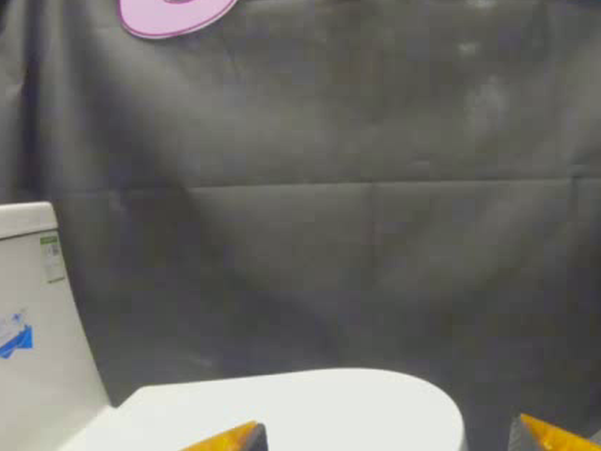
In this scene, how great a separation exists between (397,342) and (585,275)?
349mm

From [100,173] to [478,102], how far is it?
0.653 m

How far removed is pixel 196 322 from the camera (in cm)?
79.4

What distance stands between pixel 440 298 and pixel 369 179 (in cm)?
24.7

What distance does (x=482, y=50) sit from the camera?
67.5cm

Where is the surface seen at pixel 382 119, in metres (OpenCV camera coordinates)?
(0.124, -0.192, 0.714)

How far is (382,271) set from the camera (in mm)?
738

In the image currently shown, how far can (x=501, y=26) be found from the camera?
665mm

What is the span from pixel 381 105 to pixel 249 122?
0.697ft

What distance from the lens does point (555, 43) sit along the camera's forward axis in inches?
25.75

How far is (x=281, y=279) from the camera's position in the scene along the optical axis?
0.764 m

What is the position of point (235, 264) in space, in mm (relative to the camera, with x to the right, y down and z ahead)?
(-109, 72, 773)

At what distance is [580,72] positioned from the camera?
2.122 ft

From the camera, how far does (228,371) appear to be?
79.6 centimetres

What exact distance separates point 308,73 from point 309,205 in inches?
9.65

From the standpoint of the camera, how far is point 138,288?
80.2 cm

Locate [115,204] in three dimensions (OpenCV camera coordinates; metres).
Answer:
(-0.332, -0.046, 0.791)

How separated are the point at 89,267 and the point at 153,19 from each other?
522 millimetres
